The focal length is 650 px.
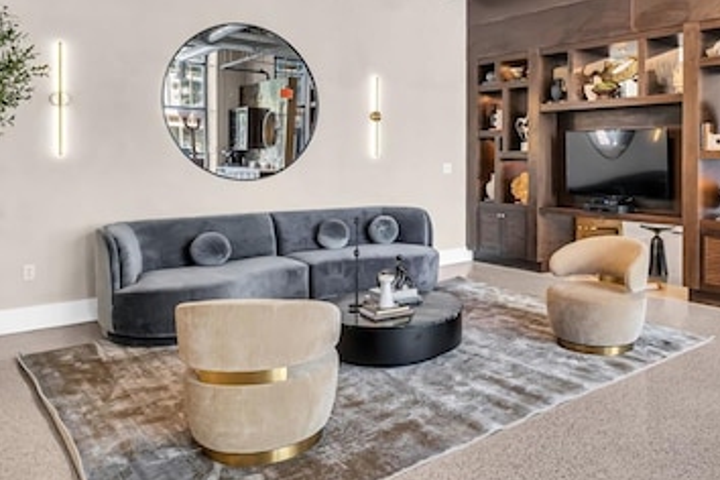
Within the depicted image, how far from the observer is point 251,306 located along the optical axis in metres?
2.96

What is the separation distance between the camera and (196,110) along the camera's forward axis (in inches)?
245

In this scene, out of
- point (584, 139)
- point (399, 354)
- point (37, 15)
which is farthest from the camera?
point (584, 139)

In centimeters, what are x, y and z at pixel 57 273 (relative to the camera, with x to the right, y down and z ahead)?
(-236, 23, 577)

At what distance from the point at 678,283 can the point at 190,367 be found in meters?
4.63

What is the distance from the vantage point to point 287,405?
3.02 m

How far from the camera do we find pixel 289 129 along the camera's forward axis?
22.2 ft

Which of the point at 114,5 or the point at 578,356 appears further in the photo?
the point at 114,5

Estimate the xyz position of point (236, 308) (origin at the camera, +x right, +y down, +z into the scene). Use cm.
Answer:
(-50, 28, 296)

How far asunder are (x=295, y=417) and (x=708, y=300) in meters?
4.28

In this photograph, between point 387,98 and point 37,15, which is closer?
point 37,15

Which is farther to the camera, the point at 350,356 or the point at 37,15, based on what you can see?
the point at 37,15

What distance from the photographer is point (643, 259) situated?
433 centimetres

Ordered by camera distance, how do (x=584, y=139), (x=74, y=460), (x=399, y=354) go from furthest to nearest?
1. (x=584, y=139)
2. (x=399, y=354)
3. (x=74, y=460)

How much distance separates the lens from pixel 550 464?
9.54 ft

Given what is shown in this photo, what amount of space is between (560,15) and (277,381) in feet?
18.4

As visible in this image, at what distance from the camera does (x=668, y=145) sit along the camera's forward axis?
6.05 metres

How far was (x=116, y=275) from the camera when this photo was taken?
5.14 meters

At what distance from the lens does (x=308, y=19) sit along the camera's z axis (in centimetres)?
677

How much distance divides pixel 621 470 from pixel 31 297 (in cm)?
470

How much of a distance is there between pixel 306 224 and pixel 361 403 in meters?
3.08

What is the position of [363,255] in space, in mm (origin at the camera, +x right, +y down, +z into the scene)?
(55, 130, 6210)

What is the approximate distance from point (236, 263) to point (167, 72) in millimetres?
1834
